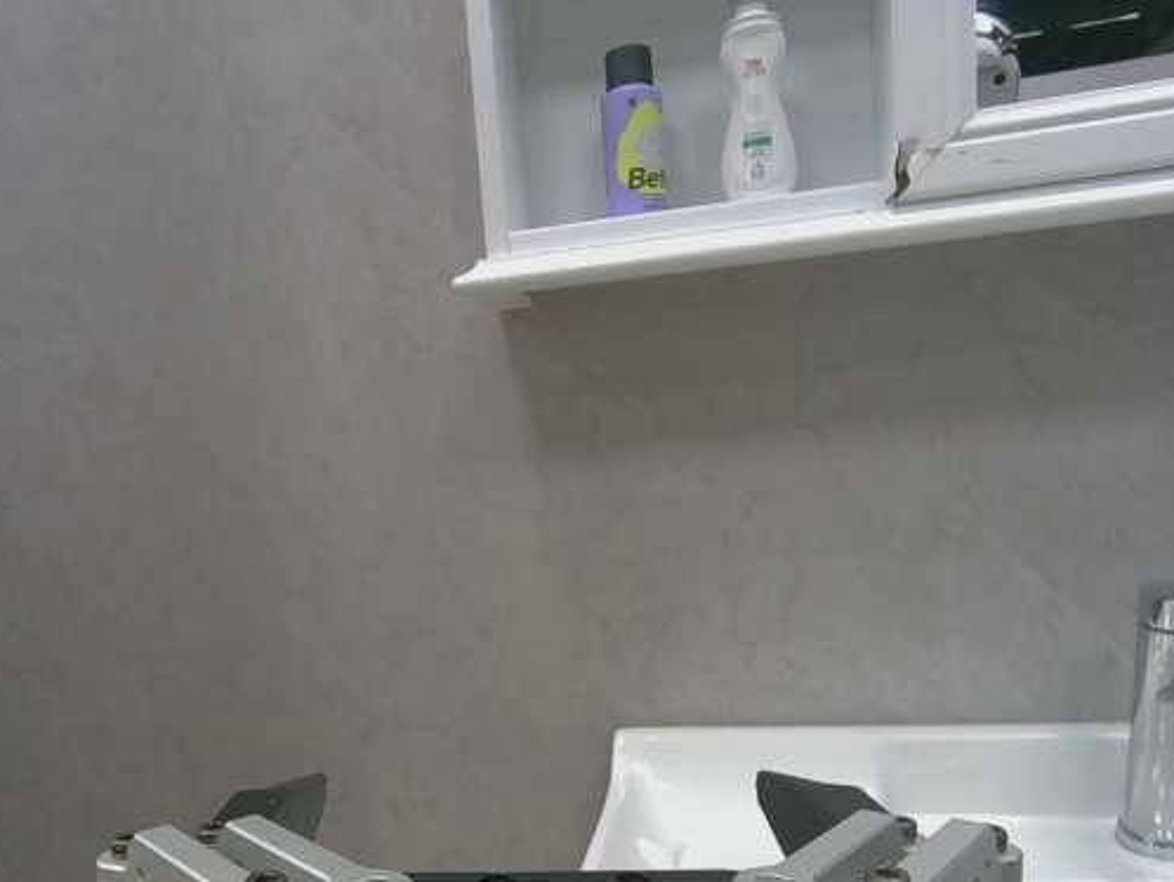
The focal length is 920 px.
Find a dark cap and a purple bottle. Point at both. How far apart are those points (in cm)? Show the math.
Dark cap: pixel (630, 64), depth ~ 65.3 cm
Purple bottle: pixel (637, 178), depth ~ 65.8 cm
Offset across the image ~ 7.9 cm
Depth offset = 65.8 - 65.3 = 0.5 cm
Straight-line distance = sqrt(offset across the image**2 + depth offset**2) = sqrt(7.9**2 + 0.5**2) = 7.9 cm
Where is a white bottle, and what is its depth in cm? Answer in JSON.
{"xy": [757, 142], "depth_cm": 62.5}
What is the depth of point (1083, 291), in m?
0.665
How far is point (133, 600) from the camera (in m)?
0.912
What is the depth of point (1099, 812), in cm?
69.1
